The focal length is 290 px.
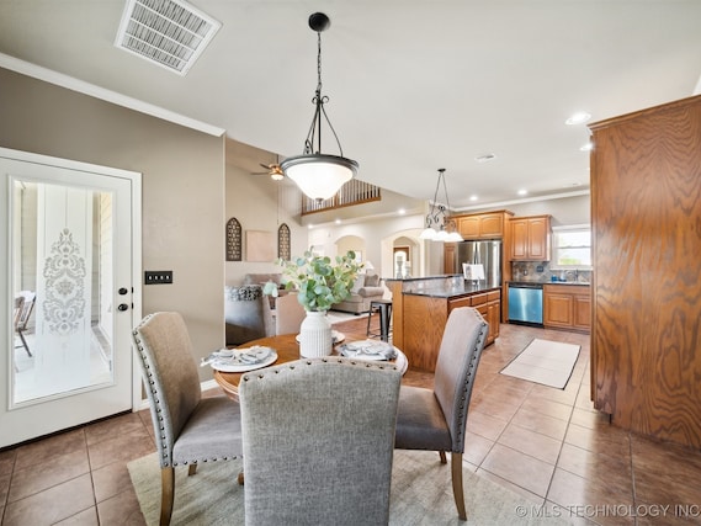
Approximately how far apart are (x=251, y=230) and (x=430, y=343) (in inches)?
249

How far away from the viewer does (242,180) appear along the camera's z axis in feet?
26.2

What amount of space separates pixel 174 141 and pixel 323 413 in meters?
2.85

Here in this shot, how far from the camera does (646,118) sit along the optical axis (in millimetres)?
2162

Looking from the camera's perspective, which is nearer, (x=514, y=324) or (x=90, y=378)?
(x=90, y=378)

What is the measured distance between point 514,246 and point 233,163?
23.1ft

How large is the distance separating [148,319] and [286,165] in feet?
3.60

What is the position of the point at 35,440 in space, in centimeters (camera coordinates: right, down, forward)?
(-223, 125, 202)

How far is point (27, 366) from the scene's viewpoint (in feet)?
6.66

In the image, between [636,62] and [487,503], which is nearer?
[487,503]

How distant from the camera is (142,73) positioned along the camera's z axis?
205 cm

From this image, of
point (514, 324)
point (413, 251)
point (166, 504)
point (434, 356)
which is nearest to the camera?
point (166, 504)

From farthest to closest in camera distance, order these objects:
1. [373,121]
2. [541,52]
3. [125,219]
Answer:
[373,121] → [125,219] → [541,52]

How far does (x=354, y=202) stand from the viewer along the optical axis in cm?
822

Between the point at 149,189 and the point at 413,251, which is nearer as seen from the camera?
the point at 149,189

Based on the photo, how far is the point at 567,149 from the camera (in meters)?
3.56

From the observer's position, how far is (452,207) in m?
7.03

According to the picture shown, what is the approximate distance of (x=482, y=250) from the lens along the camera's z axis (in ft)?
20.2

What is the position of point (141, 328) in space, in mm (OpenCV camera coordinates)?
(-934, 291, 1280)

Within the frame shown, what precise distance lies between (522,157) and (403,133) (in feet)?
5.92

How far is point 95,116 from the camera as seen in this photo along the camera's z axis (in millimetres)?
2262

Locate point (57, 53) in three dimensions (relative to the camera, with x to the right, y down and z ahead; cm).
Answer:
(-191, -136, 187)

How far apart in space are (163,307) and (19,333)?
0.87 meters
